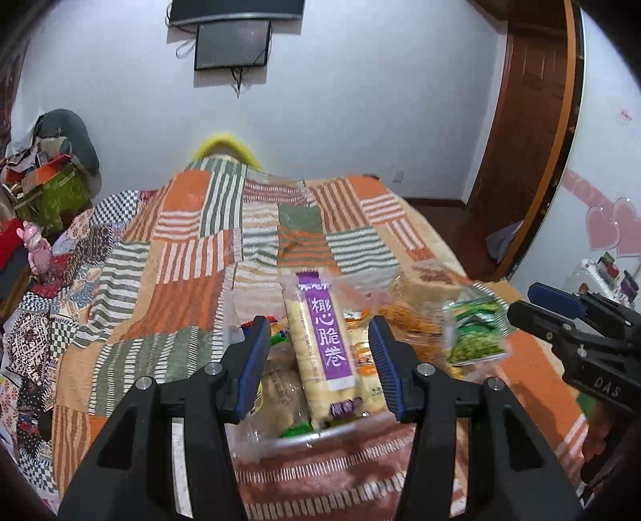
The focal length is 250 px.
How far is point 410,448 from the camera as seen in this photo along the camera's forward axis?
0.17 meters

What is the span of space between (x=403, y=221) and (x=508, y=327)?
15.10 inches

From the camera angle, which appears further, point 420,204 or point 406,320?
point 420,204

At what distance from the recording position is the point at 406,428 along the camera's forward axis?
0.19 m

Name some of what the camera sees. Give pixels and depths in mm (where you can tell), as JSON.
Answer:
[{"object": "orange-printed packet", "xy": [363, 360], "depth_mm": 184}, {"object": "green packet", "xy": [477, 336], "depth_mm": 194}, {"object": "purple label", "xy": [324, 345], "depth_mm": 168}, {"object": "clear-wrapped pale snack", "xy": [280, 385]}]

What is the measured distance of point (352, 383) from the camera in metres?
0.16

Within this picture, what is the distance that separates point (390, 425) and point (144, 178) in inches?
65.97

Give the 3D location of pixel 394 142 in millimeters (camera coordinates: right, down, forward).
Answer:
(517, -842, 1578)

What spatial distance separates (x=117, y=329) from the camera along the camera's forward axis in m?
0.28

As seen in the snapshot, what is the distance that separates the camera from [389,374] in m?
0.08

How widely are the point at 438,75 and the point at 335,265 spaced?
1765 mm

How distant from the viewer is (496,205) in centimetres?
168.5

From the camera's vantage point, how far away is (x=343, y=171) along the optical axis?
5.364 ft

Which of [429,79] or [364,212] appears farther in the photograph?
[429,79]

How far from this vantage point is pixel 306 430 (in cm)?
13.7

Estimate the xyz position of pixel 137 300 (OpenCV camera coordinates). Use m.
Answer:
(-0.353, 0.078, 0.371)

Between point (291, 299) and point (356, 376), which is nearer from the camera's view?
point (356, 376)

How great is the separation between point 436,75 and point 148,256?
1979 millimetres
